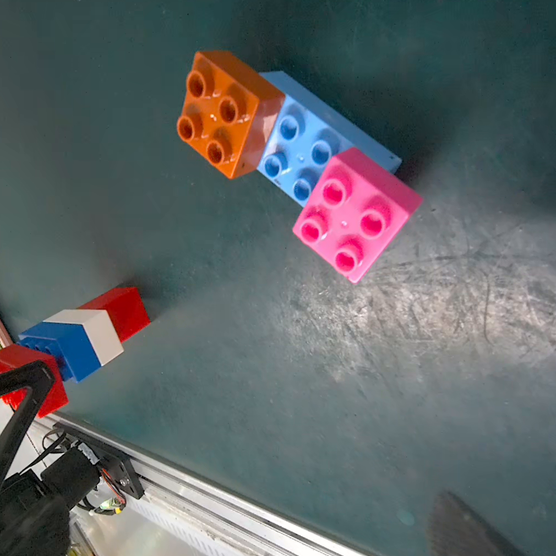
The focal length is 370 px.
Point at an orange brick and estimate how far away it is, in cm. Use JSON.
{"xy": [233, 102], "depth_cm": 13.4}
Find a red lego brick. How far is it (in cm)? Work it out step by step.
Pixel: (123, 302)
Edges: (104, 293), (129, 337)
Apparent span = √((129 - 104)² + (337 - 293)²) = 51 px
Physical span ≈ 3.8 cm
Distance from the camera = focal length × physical span / apparent span = 370 × 3.8 / 51 = 27.6 cm
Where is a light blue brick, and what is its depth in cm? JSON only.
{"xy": [314, 132], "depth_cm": 14.5}
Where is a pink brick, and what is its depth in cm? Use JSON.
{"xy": [361, 206], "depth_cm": 12.7}
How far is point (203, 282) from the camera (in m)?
0.248
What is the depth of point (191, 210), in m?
0.227
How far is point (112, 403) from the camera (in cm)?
42.3
